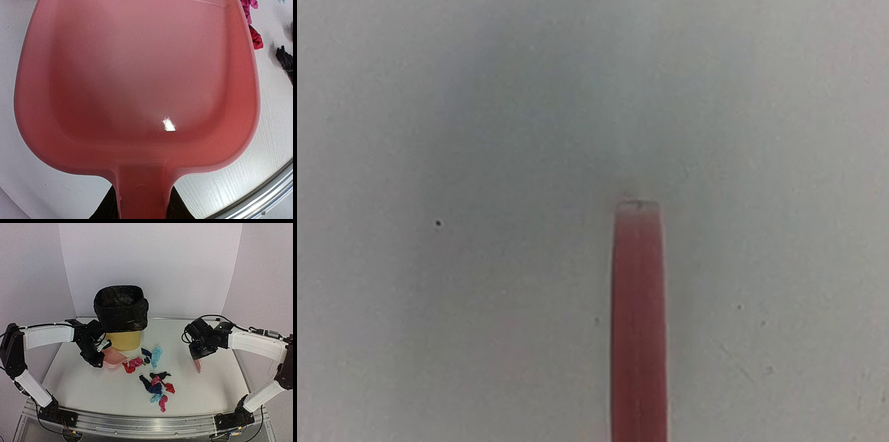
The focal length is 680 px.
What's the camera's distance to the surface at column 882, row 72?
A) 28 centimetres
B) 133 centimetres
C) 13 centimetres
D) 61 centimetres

A) 28 centimetres

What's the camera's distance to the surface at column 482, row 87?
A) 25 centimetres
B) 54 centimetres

A) 25 centimetres

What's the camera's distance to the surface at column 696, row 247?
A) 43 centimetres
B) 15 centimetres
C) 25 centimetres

C) 25 centimetres

